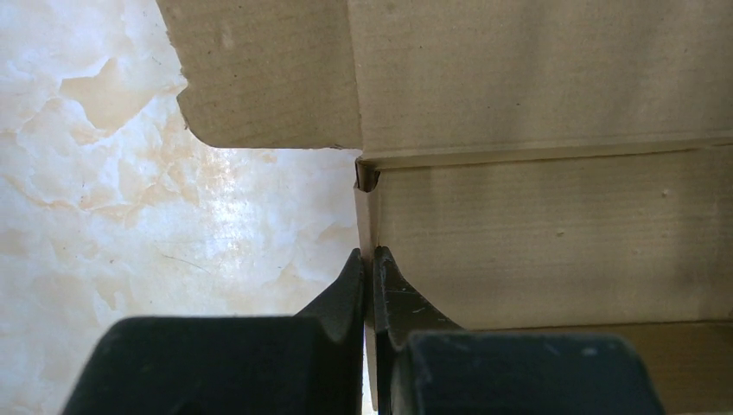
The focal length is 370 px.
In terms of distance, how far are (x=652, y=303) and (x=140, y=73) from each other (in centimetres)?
26.7

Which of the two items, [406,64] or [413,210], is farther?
[413,210]

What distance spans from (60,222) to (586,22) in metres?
0.24

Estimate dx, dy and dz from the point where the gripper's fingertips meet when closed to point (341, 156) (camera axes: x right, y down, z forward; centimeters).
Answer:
(-1.4, -4.3, 2.4)

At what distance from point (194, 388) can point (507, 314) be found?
18.5 cm

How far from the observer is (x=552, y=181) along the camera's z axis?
172mm

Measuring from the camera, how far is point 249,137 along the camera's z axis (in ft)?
0.40

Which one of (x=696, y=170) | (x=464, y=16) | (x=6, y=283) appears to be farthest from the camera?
(x=6, y=283)

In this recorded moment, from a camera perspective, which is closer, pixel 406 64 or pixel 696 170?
pixel 406 64

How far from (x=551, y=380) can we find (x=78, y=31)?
21.9 centimetres

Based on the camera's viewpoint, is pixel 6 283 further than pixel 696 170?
Yes

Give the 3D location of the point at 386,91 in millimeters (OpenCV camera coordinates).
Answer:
(4, -36, 116)

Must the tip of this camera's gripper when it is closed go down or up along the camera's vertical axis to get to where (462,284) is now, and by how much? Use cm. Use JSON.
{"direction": "down", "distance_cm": 1.9}

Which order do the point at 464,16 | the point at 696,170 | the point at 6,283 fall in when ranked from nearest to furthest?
the point at 464,16 → the point at 696,170 → the point at 6,283

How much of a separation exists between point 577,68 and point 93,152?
0.21 meters

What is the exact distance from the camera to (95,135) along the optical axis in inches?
6.93

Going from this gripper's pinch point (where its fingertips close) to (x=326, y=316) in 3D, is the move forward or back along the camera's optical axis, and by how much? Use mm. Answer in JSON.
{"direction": "back", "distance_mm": 68}

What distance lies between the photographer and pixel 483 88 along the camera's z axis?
4.58 inches

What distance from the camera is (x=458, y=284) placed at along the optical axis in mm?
187

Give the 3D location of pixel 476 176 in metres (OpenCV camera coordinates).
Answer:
(0.048, -0.014, 0.172)

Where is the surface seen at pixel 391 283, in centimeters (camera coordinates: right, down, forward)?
(0.5, 2.1, 10.3)

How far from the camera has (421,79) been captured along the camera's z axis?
115 mm

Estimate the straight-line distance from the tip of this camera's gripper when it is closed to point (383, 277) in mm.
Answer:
41

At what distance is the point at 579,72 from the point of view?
0.12 metres

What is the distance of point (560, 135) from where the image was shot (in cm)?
12.4

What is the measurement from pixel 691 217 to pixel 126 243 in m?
0.27

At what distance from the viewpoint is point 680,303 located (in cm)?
17.9
